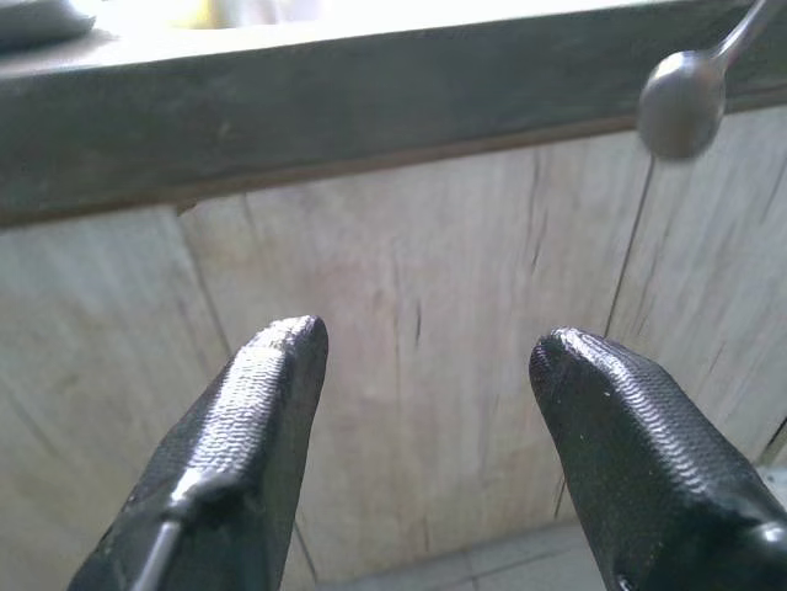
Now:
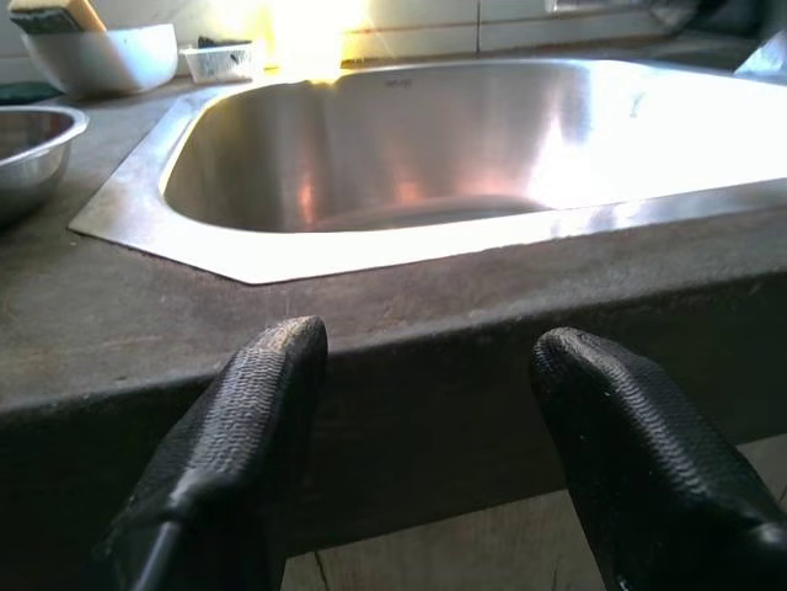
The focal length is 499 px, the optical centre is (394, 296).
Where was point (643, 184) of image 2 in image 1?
hidden
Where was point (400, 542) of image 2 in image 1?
[326, 190]
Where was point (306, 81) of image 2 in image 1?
out of view
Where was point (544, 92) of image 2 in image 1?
out of view
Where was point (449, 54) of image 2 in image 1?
out of view
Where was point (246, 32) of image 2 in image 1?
out of view
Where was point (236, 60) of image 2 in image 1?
out of view
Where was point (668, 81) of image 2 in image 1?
out of view
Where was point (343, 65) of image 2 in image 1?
out of view
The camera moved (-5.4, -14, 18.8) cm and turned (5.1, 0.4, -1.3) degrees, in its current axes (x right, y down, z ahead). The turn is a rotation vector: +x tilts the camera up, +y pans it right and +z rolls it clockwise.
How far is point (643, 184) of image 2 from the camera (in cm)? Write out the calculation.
Same point in image 1: hidden, so can't triangulate
Depth by eye ~ 48.2 cm
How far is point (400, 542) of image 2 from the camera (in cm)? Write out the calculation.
Same point in image 1: (326, 190)
Lens distortion: small
Without the rotation = (326, 190) rotated by (-5.1, -0.4, 1.3) degrees = (325, 234)
Disparity in y = 234 - 542 = -308 px
Pixels from centre = 234 - 296 = -62 px
Depth = (focal length * move down - pixels from centre * move ahead) / disparity = (499 * (-14) - (-62) * 18.8) / (-308) = (-6986 - (-1165.6)) / (-308) = -5820.4 / (-308) = 18.9 cm
